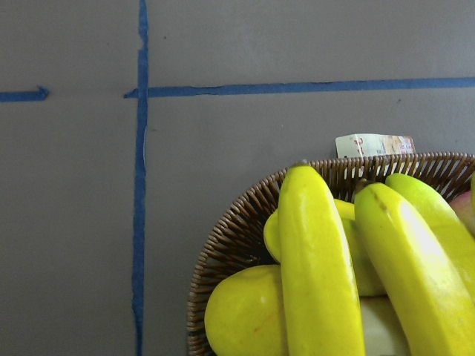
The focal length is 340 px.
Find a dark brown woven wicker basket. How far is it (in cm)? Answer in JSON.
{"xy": [234, 248], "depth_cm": 26.8}
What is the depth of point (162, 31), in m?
0.34
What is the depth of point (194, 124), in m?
0.32
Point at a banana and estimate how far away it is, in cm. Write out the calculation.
Location: (427, 293)
Edges: (385, 285), (448, 257)
Apparent size = sqrt((448 - 385)^2 + (285 - 257)^2) = 69 px
Physical size: about 3.8 cm
Distance from the camera = focal length * physical size / apparent size = 340 * 3.8 / 69 = 18.7 cm
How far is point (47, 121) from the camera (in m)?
0.32
